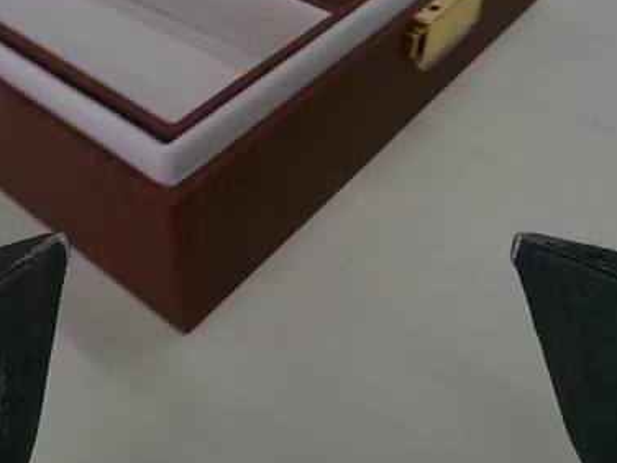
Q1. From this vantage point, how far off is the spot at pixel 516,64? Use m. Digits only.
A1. 0.259

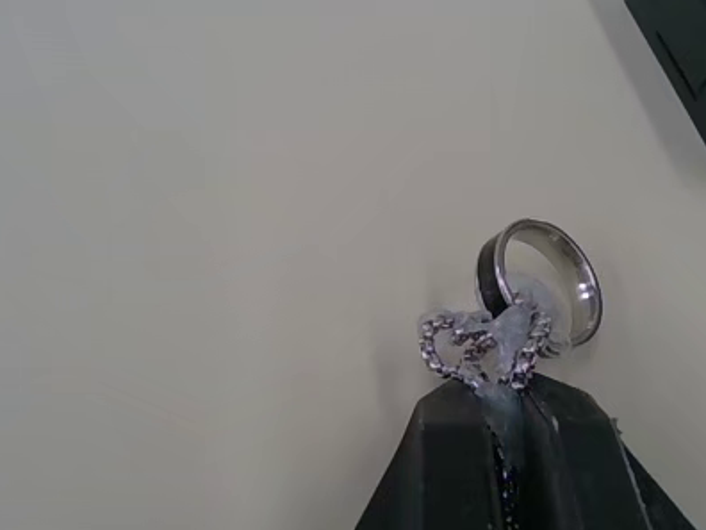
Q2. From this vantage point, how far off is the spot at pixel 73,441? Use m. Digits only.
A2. 0.105

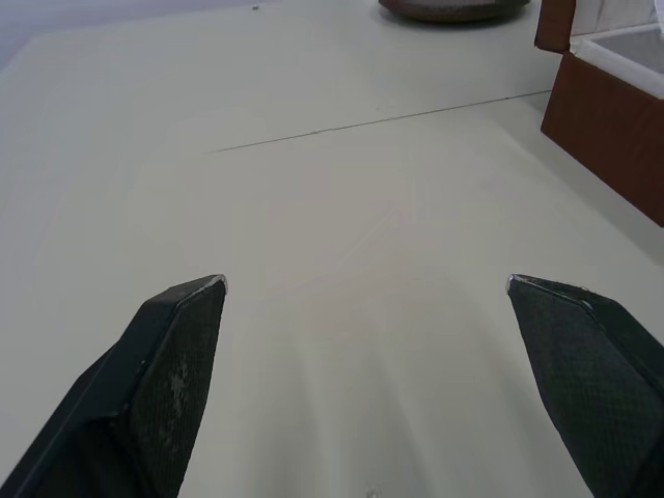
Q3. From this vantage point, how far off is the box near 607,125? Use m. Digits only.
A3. 0.220

